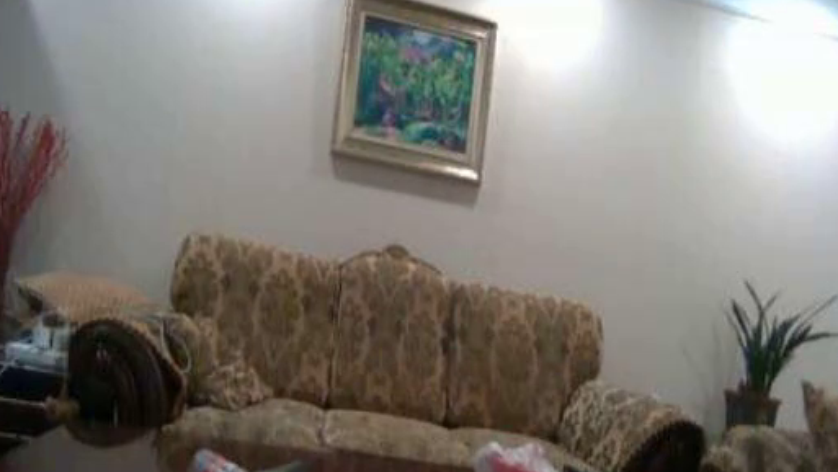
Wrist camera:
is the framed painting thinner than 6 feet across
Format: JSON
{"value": true}

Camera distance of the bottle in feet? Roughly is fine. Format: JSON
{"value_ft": 3}

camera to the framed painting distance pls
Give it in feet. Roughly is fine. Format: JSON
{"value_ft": 9}

